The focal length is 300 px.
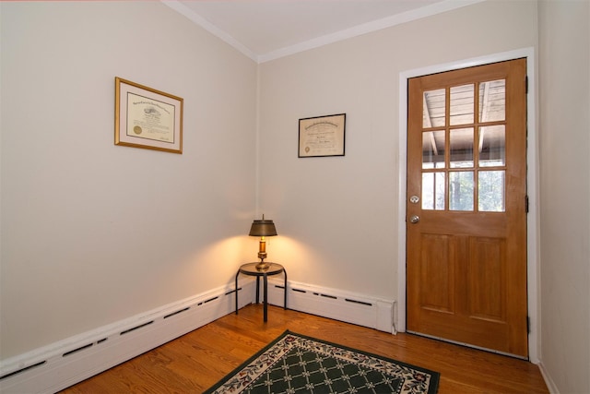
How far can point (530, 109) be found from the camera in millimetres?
2035

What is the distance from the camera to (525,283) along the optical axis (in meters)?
2.04

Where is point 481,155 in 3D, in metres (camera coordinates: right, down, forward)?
(1.37, -0.30, 2.17)

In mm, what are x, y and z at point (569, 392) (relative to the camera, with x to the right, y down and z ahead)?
(1323, 943, 1428)

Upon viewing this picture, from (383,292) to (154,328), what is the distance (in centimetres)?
180

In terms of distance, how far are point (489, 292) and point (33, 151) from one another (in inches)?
119

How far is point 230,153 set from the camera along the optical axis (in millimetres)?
2834

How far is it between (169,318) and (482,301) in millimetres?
2329

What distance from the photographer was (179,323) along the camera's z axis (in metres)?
2.31

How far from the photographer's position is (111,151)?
1918mm

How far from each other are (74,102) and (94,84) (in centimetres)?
18

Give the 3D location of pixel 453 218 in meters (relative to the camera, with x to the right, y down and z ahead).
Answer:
(1.21, 0.16, 2.26)

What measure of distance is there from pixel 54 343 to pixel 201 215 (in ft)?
4.02

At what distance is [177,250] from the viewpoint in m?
2.35

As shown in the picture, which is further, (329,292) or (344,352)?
(329,292)

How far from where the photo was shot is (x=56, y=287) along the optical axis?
5.54 ft

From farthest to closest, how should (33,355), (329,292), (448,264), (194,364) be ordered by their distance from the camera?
(329,292) → (448,264) → (194,364) → (33,355)

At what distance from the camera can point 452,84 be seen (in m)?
2.28

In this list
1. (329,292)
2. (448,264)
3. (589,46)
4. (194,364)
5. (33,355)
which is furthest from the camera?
(329,292)

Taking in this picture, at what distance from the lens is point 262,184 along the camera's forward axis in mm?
3154

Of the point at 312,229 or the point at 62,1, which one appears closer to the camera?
the point at 62,1

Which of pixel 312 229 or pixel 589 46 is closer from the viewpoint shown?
pixel 589 46

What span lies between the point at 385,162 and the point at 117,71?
208 centimetres
